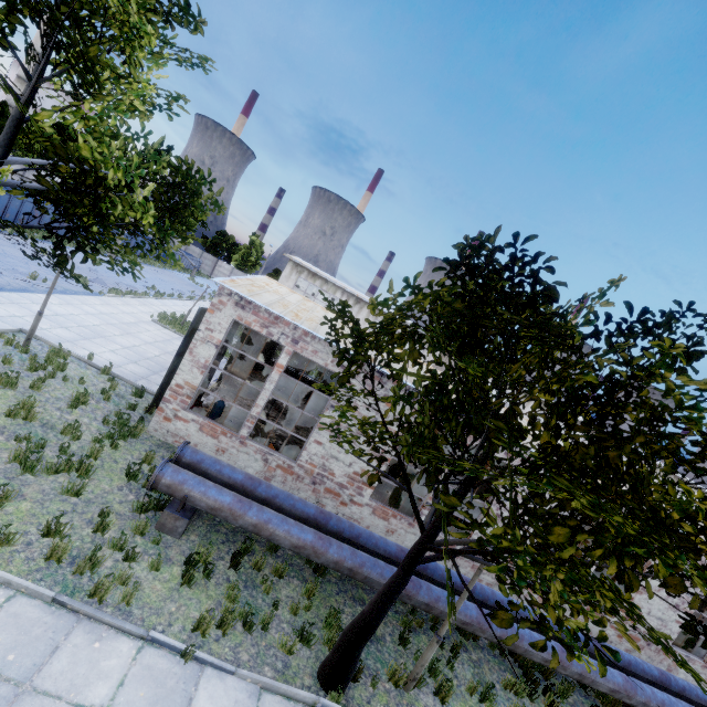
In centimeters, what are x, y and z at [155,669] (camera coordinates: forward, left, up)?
(524, 294, -469)

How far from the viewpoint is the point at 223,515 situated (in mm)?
7562

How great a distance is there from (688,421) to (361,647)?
6087 millimetres

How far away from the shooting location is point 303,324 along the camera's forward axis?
35.2ft

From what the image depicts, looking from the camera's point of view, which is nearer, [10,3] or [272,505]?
[10,3]

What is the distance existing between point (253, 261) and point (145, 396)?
180ft

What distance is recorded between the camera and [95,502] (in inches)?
292

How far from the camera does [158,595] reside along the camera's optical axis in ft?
20.6

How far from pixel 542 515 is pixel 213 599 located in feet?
20.5

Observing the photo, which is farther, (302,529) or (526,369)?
(302,529)

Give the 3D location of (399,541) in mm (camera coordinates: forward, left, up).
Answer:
(11578, -1502, -6169)

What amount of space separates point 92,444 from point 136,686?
231 inches

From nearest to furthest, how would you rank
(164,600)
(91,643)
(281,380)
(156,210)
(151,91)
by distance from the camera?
1. (91,643)
2. (151,91)
3. (164,600)
4. (156,210)
5. (281,380)

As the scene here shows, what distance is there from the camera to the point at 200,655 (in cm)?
560

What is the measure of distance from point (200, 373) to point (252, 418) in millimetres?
2014

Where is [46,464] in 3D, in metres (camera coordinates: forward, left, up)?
(7.38, 6.40, -2.32)

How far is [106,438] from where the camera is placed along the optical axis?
9.39 m

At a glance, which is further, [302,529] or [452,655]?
[452,655]

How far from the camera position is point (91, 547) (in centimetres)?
647

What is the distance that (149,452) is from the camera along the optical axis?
369 inches

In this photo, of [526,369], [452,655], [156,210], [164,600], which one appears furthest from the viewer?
[452,655]

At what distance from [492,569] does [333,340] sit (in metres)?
4.71

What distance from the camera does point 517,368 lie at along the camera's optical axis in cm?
423
